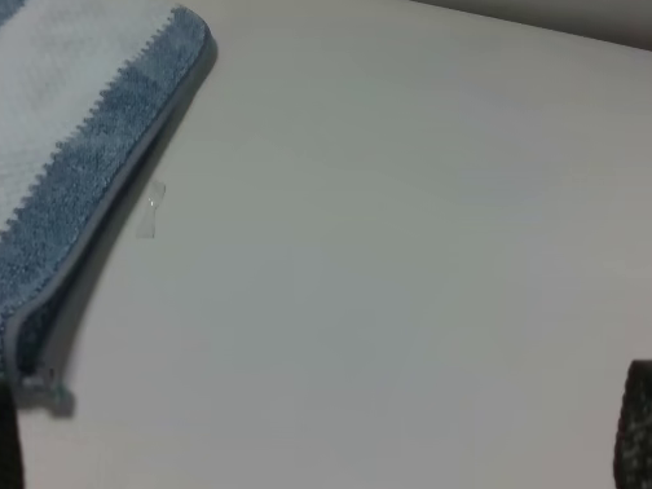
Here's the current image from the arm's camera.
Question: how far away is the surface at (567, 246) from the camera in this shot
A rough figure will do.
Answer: 52 cm

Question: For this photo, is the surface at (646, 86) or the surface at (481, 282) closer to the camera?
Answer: The surface at (481, 282)

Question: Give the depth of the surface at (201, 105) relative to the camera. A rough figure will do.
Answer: 54 cm

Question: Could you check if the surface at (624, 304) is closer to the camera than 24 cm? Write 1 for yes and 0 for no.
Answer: 0

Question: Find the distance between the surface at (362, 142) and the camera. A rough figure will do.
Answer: 55 cm

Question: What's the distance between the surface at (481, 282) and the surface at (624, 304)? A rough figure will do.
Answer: 9 cm

